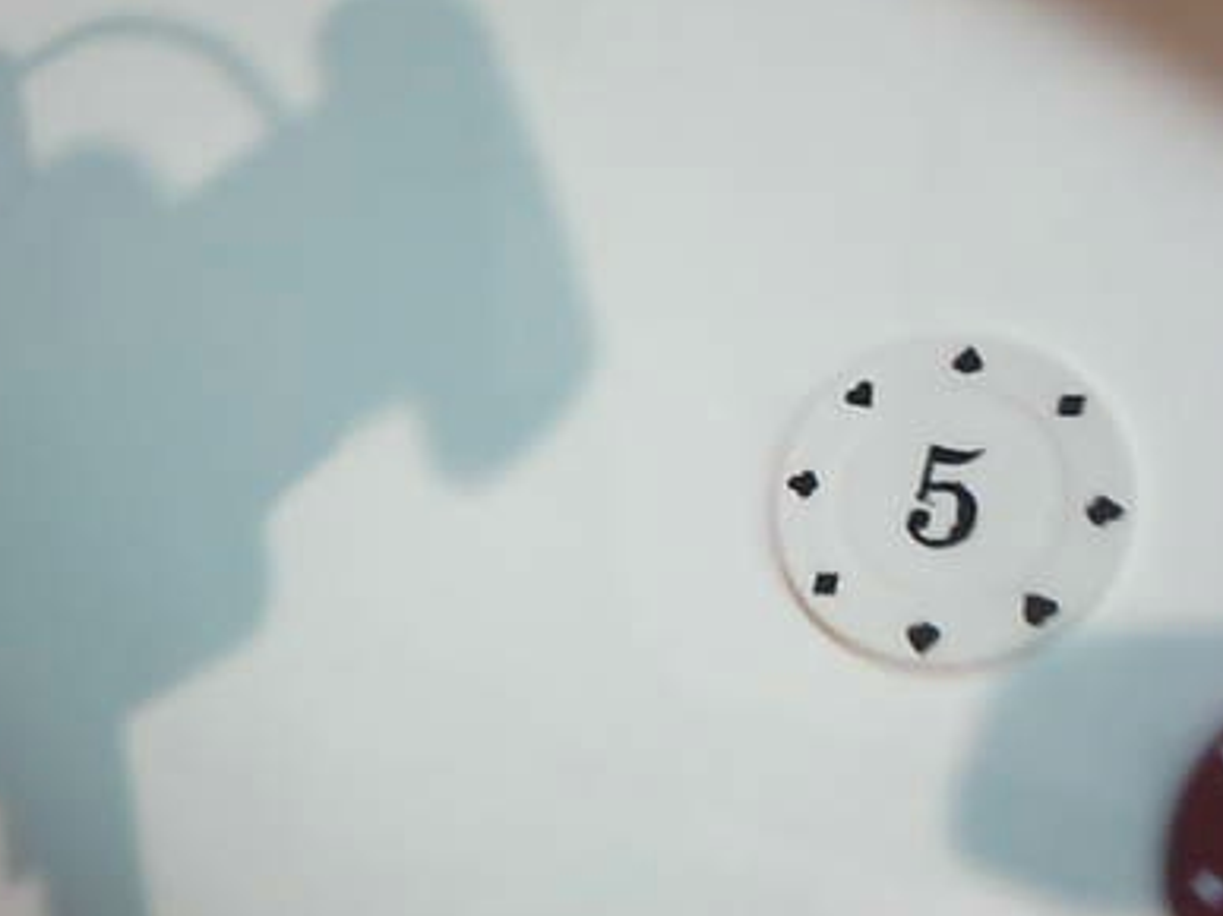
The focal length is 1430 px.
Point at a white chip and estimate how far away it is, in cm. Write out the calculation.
Location: (955, 506)
Endpoints: (778, 502), (1132, 502)
Apparent size = 1132 - 778 = 354 px
Actual size ~ 3.9 cm
Depth = focal length * actual size / apparent size = 1430 * 3.9 / 354 = 15.8 cm
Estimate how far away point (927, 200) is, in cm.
17.6
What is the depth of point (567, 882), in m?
0.174
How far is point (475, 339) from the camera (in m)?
0.203
